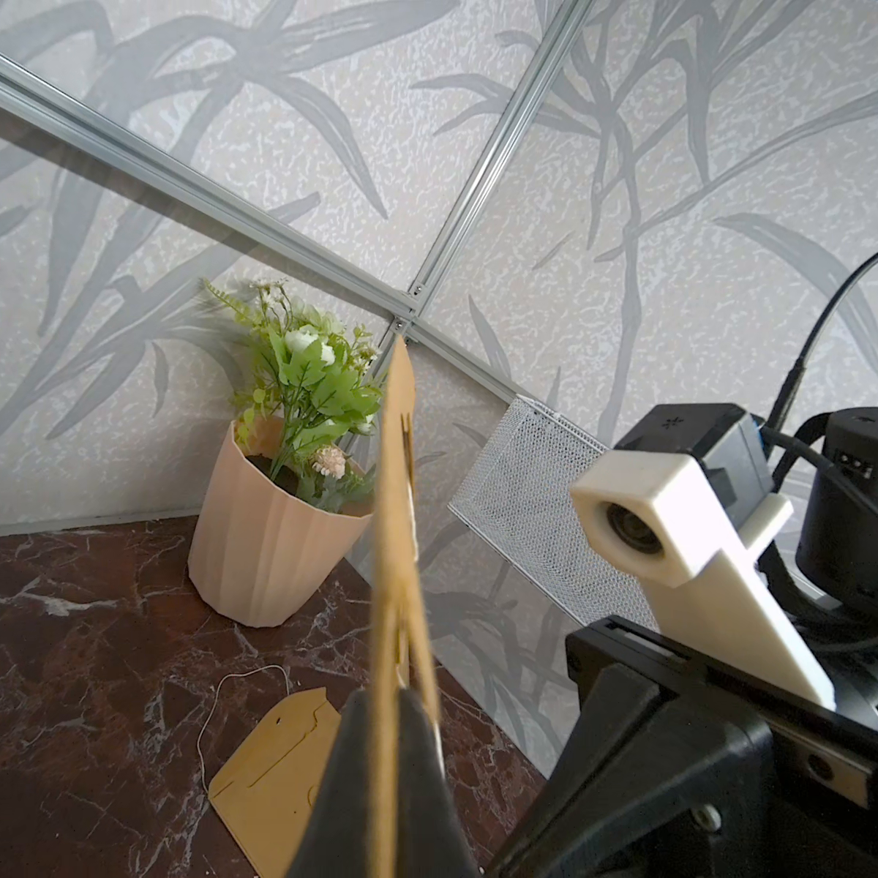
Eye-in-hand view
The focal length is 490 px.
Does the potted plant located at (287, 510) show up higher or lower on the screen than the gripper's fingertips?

Higher

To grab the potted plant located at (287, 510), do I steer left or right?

Left

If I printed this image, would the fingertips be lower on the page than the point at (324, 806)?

No

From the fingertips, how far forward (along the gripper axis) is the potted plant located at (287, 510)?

36.1 centimetres

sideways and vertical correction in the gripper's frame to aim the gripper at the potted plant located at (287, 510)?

10.0 centimetres left, 20.6 centimetres down

